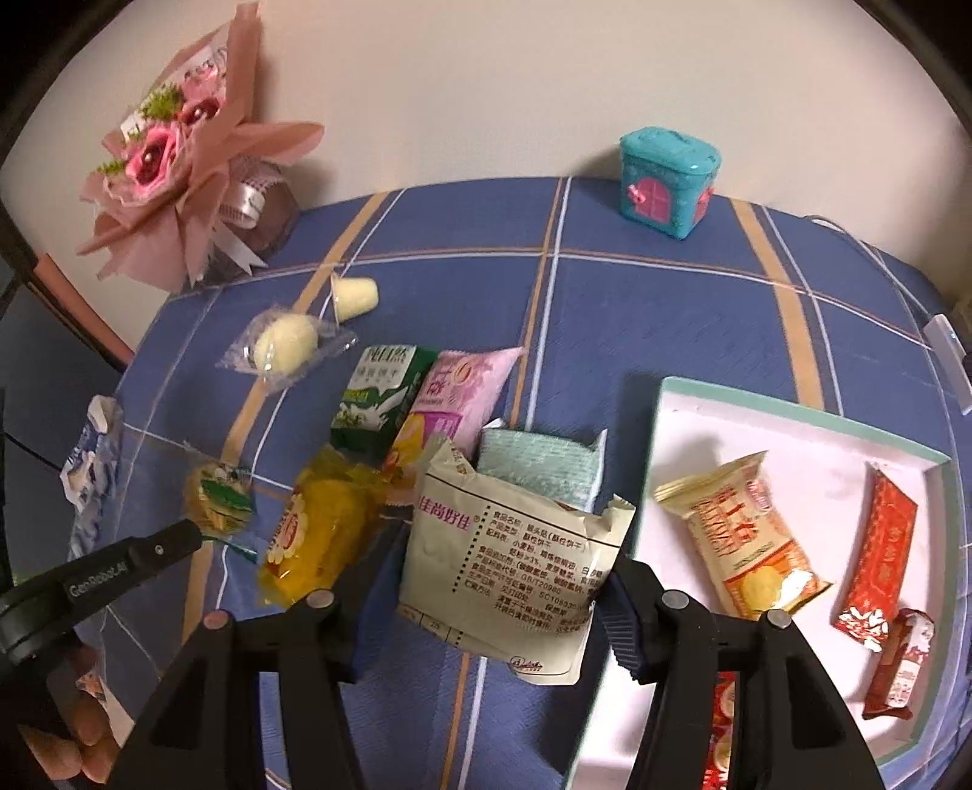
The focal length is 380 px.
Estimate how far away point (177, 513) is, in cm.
24.2
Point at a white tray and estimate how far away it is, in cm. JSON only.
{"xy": [808, 426], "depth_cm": 17.4}
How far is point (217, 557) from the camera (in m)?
0.219
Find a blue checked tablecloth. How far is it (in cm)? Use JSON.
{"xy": [669, 304], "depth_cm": 24.6}
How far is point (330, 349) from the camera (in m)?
0.272
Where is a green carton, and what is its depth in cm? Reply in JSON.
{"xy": [377, 401], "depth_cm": 22.1}
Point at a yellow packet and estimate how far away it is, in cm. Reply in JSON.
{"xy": [316, 535], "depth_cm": 17.3}
